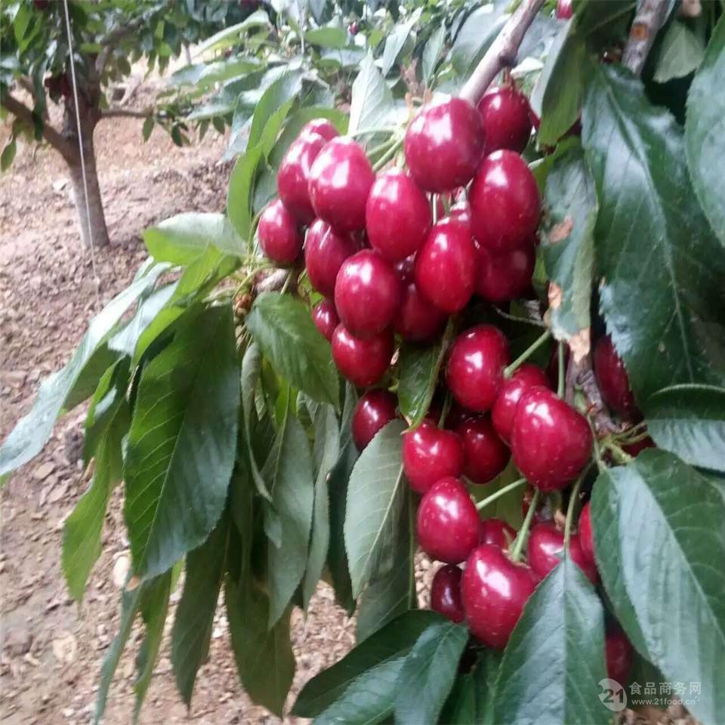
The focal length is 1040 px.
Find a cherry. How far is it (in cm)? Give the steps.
Location: (495, 593)
Opposite edges: (493, 647), (496, 546)
Span in pixels = sqrt((496 - 493)^2 + (647 - 546)^2) = 101 px
Actual span: about 2.7 cm
Depth = focal length * actual span / span in pixels = 1040 * 2.7 / 101 = 27.8 cm
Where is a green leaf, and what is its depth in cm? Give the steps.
Location: (176, 442)
Opposite edges: (153, 574), (210, 309)
Span in pixels = sqrt((210 - 153)^2 + (574 - 309)^2) = 271 px
Actual span: about 8.6 cm
Depth = focal length * actual span / span in pixels = 1040 * 8.6 / 271 = 33.0 cm
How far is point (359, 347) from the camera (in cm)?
30.5
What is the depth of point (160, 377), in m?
0.332
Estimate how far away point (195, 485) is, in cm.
32.8
